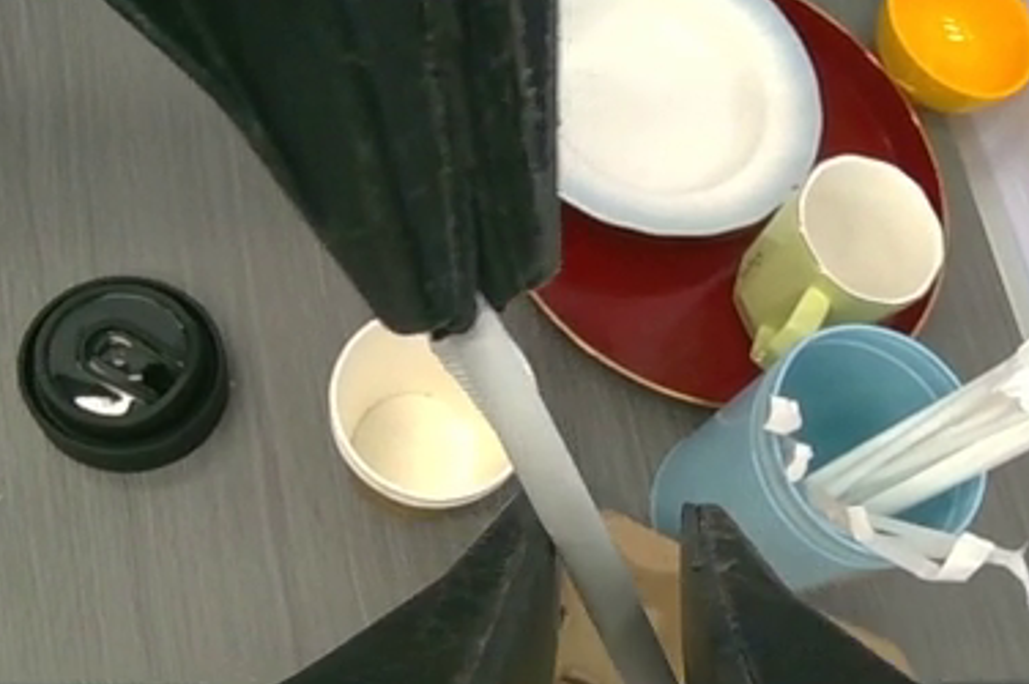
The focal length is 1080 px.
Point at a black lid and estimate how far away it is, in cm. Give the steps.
Position in the image: (124, 376)
Endpoints: (93, 283), (154, 465)
Span in the image = √((154 − 93)² + (465 − 283)²) = 192 px
True span ≈ 8.9 cm
Distance from the camera = focal length × true span ÷ span in the image = 1080 × 8.9 ÷ 192 = 50.1 cm
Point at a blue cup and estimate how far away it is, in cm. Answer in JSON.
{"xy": [855, 376], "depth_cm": 50.6}
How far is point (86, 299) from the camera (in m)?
0.49
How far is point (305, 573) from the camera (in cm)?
51.9
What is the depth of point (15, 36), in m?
0.56
